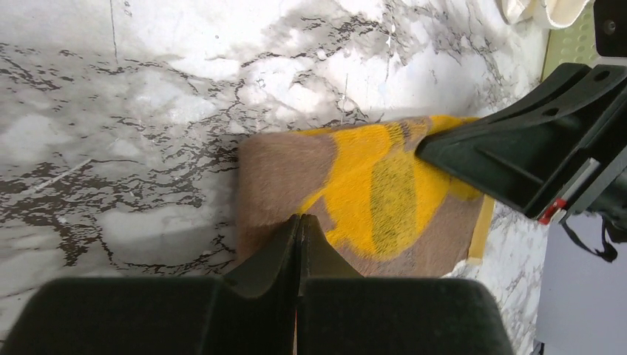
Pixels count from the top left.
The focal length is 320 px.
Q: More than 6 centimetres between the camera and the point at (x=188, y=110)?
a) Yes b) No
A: a
